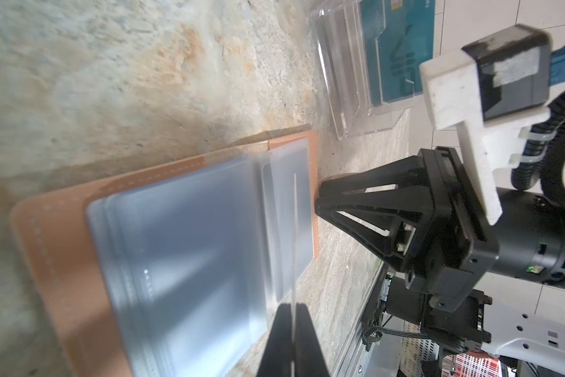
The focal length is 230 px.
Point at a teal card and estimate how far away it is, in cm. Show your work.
Pixel: (398, 10)
Edges: (364, 39), (433, 35)
Size in pixels = sqrt((433 - 364)^2 + (39 - 35)^2) = 69 px
True size ≈ 5.4 cm
Depth = focal length * true size / size in pixels = 230 * 5.4 / 69 = 18.0 cm
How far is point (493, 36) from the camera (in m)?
0.12
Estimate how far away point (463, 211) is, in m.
0.14
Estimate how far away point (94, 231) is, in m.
0.07
